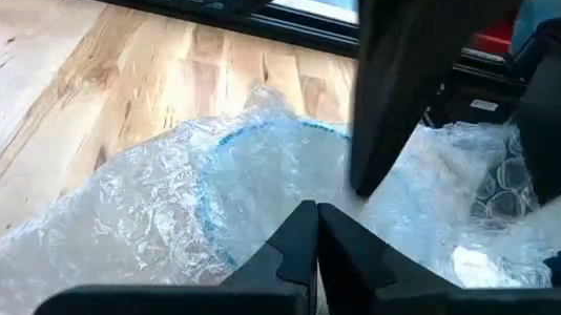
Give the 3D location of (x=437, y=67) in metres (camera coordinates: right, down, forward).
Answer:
(0.045, -0.026, 0.096)

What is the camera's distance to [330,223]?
0.290 ft

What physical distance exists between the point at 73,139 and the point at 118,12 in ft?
0.540

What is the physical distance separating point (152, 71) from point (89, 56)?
4.8cm

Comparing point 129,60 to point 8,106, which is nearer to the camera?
point 8,106

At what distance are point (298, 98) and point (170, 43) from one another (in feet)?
0.408

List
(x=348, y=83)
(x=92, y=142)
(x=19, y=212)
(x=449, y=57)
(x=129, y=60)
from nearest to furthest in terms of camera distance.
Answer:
(x=449, y=57) → (x=19, y=212) → (x=92, y=142) → (x=129, y=60) → (x=348, y=83)

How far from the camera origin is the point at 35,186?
0.186 m

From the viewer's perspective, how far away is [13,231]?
16.4 centimetres

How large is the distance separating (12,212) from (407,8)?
7.91 inches

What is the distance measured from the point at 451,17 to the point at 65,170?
20.5 cm

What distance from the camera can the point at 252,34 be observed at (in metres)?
0.354

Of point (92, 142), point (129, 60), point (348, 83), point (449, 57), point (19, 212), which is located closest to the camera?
point (449, 57)

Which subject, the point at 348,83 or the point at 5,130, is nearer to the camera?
the point at 5,130

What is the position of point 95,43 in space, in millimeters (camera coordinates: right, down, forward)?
(-151, -93, 280)

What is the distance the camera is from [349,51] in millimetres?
370

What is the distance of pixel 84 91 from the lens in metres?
0.241

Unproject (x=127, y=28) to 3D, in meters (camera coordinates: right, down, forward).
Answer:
(-0.136, -0.114, 0.305)

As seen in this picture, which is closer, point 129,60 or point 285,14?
point 129,60

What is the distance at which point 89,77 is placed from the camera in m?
0.252

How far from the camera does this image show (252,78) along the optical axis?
0.994ft

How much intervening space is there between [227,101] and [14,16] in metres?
0.186

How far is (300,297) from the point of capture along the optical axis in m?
0.035
